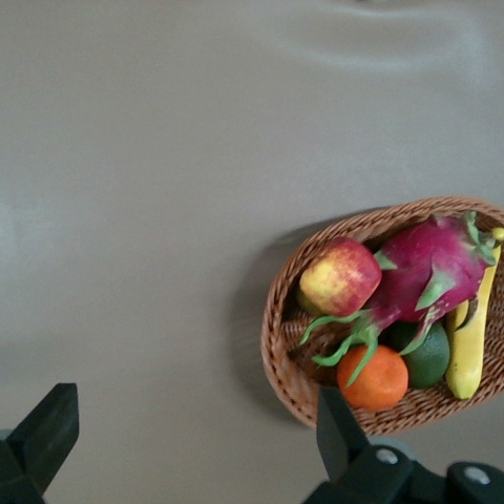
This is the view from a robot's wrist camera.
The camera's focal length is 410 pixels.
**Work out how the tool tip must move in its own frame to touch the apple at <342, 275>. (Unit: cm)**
11.5 to the right, 2.8 up, 19.9 forward

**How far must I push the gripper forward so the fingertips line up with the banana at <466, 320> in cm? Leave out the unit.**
25.6

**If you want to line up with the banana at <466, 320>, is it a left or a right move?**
right

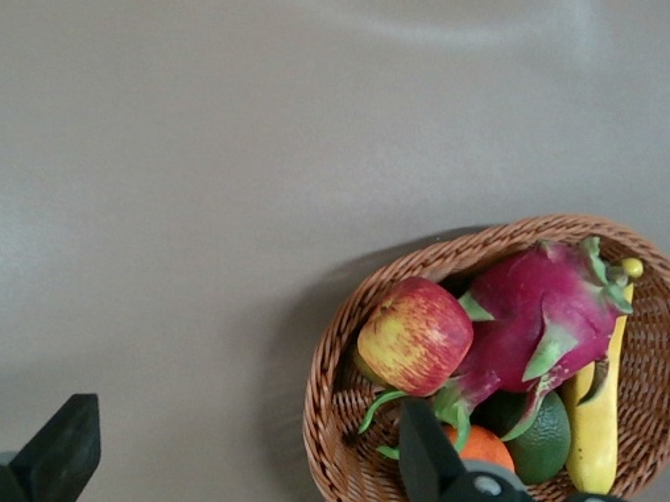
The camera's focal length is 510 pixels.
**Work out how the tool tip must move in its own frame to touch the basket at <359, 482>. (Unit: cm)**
6.9 to the right, 14.9 down, 21.7 forward

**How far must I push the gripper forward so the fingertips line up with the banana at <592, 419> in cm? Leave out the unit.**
22.5

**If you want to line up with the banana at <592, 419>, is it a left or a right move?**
right

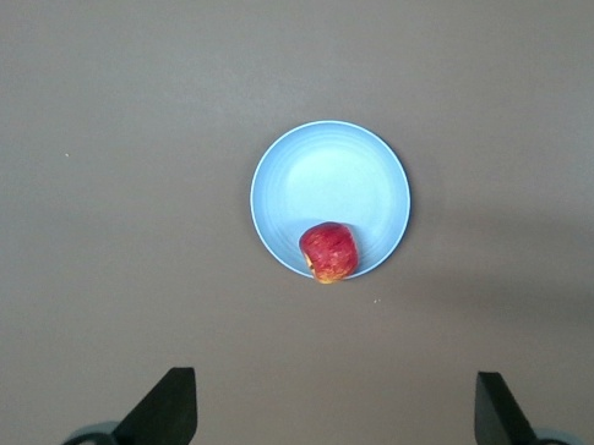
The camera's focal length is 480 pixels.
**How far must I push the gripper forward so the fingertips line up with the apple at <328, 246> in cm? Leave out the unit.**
38.9

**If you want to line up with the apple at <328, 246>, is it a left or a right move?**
left

